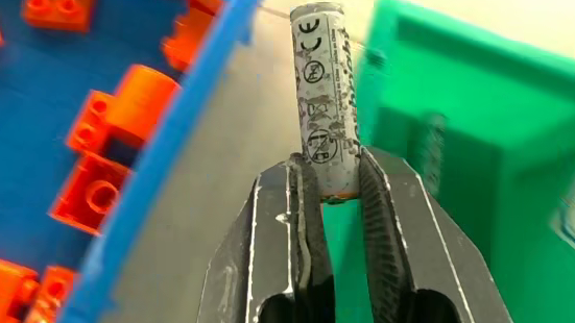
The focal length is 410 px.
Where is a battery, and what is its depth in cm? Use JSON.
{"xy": [324, 60], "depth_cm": 9.7}
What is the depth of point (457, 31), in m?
0.16
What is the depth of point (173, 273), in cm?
18.4
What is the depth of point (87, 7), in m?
0.22
